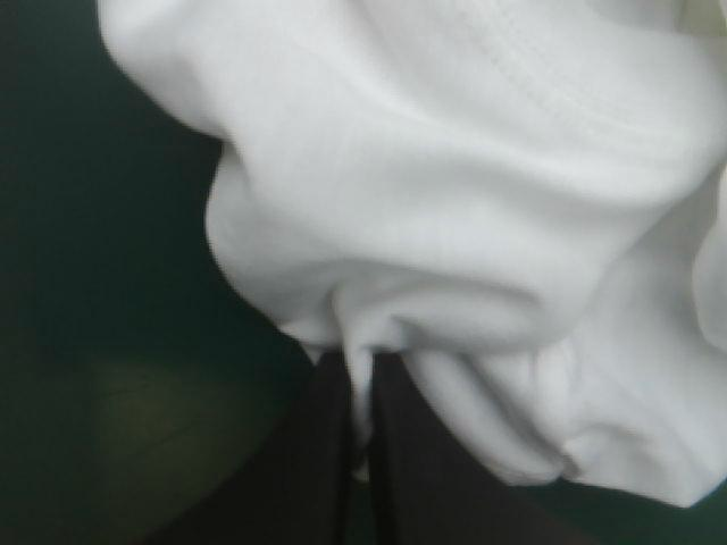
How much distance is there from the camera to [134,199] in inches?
4.30

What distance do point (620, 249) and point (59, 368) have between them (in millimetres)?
116

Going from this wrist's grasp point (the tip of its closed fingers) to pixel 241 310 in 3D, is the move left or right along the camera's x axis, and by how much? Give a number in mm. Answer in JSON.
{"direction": "left", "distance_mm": 26}

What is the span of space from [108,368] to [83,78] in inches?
2.22

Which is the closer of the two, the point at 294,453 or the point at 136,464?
the point at 294,453

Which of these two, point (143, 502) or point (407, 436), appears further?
point (143, 502)

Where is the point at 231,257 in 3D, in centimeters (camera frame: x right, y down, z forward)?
(-2.3, 0.2, 10.0)

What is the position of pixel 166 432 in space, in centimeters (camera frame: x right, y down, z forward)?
(-4.1, 4.0, 11.9)

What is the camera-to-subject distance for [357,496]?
12.7 centimetres

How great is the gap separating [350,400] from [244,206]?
3.9 cm

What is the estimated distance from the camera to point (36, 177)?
0.106 metres

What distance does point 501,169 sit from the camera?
10.4 centimetres

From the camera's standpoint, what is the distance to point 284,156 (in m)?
0.096

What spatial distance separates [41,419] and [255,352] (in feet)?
0.144

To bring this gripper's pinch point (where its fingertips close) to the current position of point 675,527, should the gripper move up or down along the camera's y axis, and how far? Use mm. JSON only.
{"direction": "down", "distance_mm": 40}

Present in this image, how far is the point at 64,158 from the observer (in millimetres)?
106

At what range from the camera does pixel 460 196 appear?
0.342 feet

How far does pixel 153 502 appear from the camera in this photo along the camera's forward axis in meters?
0.121

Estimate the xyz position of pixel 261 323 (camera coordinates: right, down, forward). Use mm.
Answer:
(-20, 16, 118)

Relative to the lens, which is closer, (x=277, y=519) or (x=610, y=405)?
(x=277, y=519)

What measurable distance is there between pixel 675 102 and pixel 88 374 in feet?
0.424

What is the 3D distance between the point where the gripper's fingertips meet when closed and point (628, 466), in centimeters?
6.1

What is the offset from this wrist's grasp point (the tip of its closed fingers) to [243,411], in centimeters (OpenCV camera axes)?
(-2.6, 0.4, 0.0)

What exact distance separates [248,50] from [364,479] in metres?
0.088

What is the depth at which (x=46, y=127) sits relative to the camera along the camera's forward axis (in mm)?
105
